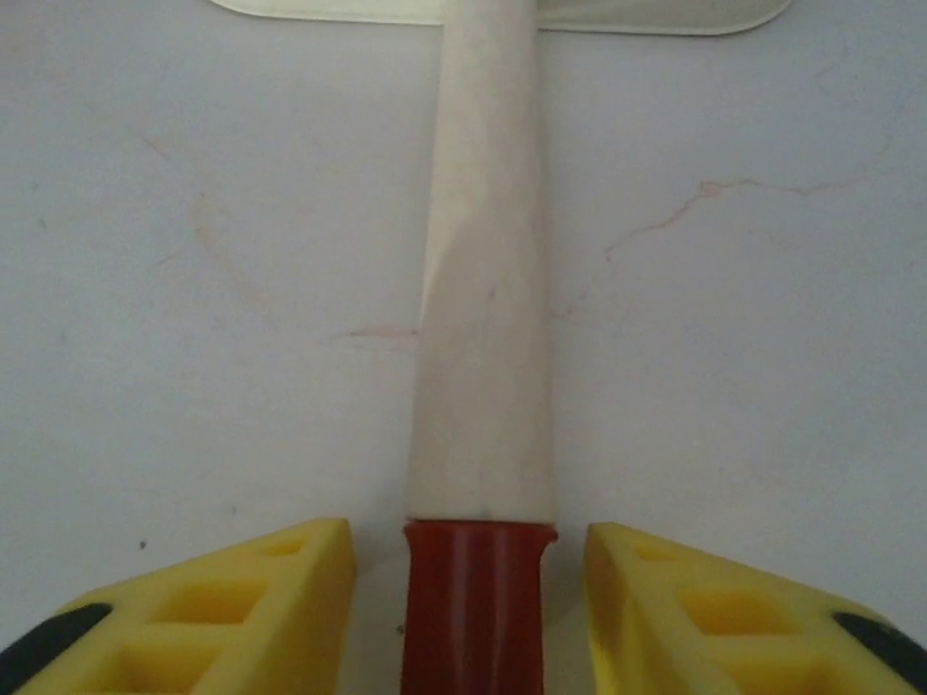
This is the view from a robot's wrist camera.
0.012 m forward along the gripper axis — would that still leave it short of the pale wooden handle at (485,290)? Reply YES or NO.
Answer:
YES
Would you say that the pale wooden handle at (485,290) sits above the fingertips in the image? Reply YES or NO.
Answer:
YES.
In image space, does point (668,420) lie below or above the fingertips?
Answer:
Point (668,420) appears above the fingertips in the picture.
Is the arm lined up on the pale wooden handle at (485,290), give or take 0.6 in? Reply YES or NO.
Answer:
NO
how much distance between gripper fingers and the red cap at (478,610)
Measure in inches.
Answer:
Around 0.7 in, I'd say.
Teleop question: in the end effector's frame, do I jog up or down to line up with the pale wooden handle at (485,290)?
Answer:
The gripper should go up.
